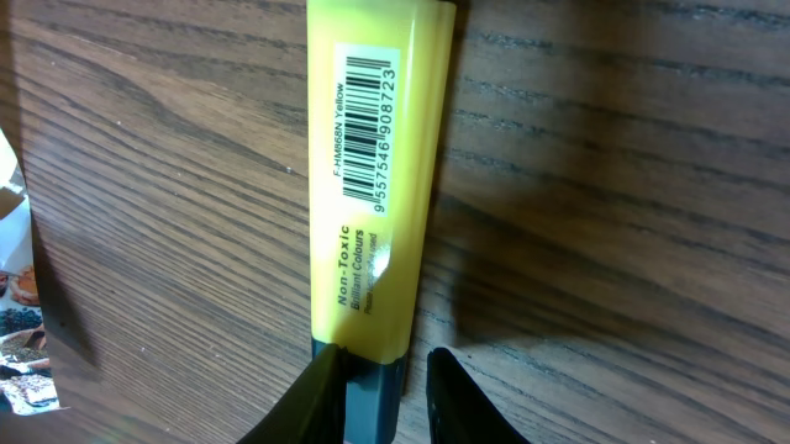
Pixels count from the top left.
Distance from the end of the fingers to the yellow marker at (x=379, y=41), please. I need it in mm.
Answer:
71 mm
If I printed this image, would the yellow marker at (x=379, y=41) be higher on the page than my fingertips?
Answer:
yes
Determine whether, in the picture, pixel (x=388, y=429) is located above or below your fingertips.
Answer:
below
